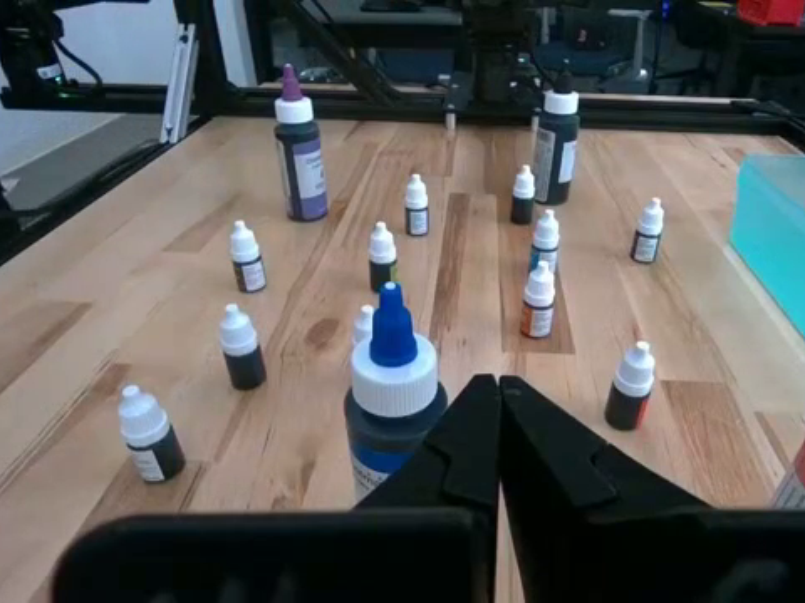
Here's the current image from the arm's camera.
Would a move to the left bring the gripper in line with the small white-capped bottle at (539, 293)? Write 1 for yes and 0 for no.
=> 0
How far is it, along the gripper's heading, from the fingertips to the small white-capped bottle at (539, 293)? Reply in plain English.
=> That'd be 20.5 centimeters.
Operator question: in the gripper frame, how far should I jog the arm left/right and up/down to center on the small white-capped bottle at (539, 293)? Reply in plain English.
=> Go 4.1 centimeters to the right and 5.1 centimeters down.
